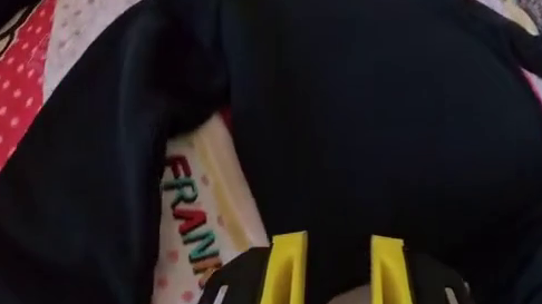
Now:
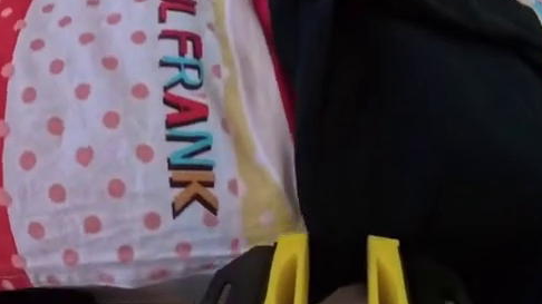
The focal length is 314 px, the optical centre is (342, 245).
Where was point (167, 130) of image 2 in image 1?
[183, 236]
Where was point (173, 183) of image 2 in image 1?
[196, 270]
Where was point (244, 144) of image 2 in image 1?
[236, 231]
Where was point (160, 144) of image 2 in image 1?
[181, 246]
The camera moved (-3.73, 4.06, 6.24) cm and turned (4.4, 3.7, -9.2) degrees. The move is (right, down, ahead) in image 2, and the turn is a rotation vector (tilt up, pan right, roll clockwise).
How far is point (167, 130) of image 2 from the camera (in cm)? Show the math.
In image 1: (183, 236)
Lens distortion: too large to triangulate
Depth ≈ 11.8 cm
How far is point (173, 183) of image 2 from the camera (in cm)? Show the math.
In image 1: (196, 270)
Lens distortion: too large to triangulate
Depth ≈ 12.1 cm
